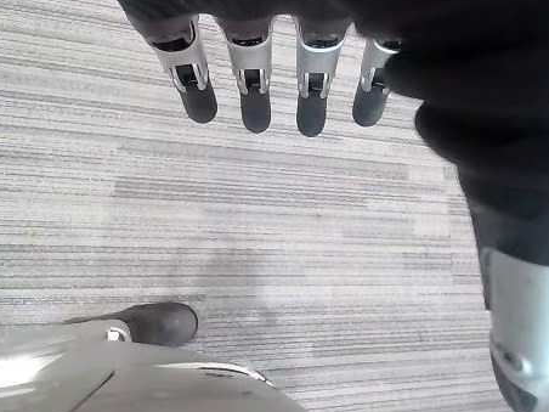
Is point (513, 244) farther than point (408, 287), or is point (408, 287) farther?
point (408, 287)

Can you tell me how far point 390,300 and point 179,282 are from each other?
14.08 inches

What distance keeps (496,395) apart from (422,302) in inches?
8.75

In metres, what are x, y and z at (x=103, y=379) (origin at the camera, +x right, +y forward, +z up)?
(-0.078, 0.172, -0.080)

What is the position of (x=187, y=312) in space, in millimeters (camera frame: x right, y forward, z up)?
(-124, 538, -155)

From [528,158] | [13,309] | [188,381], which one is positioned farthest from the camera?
[13,309]

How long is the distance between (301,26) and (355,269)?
54.9cm

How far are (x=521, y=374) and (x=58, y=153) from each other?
615mm

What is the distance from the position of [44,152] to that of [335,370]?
551 millimetres

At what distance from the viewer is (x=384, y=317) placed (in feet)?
2.045

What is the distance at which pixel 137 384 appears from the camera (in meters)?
0.130

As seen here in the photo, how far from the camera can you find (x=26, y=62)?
57.2 centimetres

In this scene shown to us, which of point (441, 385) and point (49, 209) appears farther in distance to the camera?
point (441, 385)

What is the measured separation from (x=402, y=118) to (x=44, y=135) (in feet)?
1.991

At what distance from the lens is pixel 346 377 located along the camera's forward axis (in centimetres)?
59.0

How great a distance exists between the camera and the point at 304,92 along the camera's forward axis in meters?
0.171

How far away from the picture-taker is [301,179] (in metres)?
0.634

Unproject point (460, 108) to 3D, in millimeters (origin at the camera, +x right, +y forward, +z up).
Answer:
(32, 62, 17)

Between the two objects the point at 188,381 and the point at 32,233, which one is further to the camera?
the point at 32,233

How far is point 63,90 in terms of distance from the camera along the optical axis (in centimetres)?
57.5

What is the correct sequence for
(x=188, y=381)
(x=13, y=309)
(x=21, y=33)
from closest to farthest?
(x=188, y=381) → (x=13, y=309) → (x=21, y=33)

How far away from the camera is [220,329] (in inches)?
22.03

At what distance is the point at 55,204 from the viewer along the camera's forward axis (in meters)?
0.546
